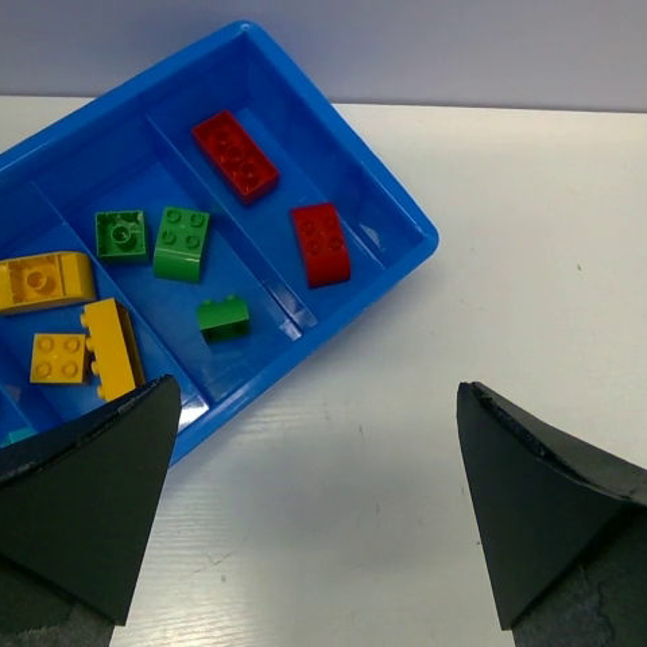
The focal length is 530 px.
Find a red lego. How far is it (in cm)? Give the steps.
Pixel: (248, 171)
Opposite edges: (207, 118), (265, 193)
Size in pixels = √((265 - 207)² + (193 - 118)²) = 95 px
True size ≈ 6.9 cm
Depth = focal length · true size / size in pixels = 530 · 6.9 / 95 = 38.5 cm
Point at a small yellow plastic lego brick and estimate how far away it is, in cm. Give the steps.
Pixel: (41, 282)
Opposite edges: (38, 255), (46, 307)
Size in pixels = √((46 - 38)² + (307 - 255)²) = 53 px
True size ≈ 3.5 cm
Depth = focal length · true size / size in pixels = 530 · 3.5 / 53 = 35.0 cm
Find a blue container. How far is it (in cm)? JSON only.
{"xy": [121, 154], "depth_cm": 35.6}
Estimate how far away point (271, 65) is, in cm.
33.9
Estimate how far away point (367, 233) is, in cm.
38.9
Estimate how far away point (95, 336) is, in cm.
32.9
